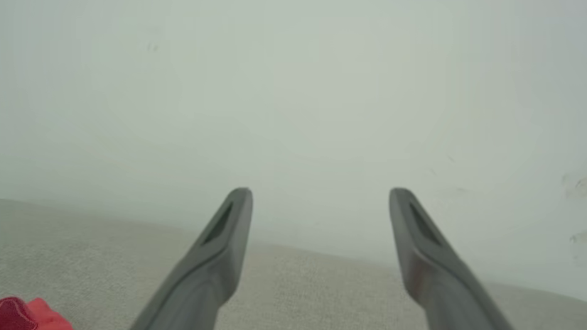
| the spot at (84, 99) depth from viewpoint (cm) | 69 |
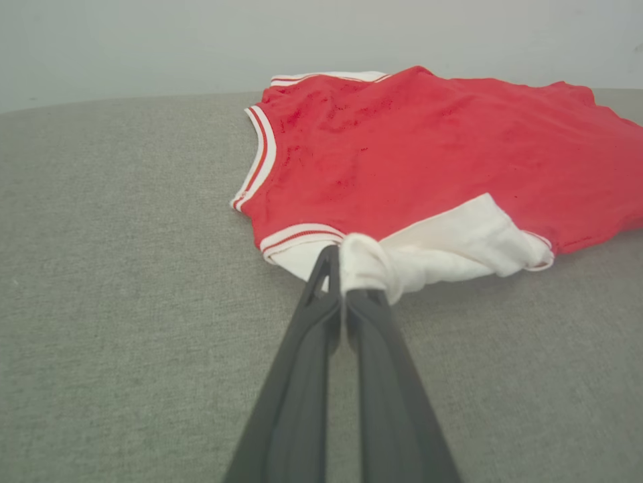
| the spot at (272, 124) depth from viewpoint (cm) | 32 |
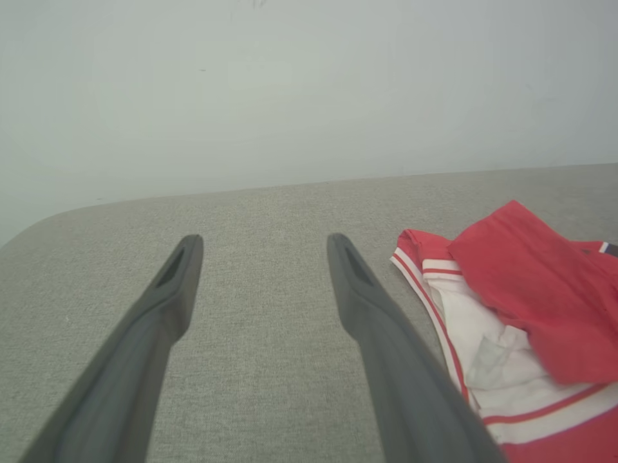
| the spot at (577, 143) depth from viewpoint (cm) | 69 |
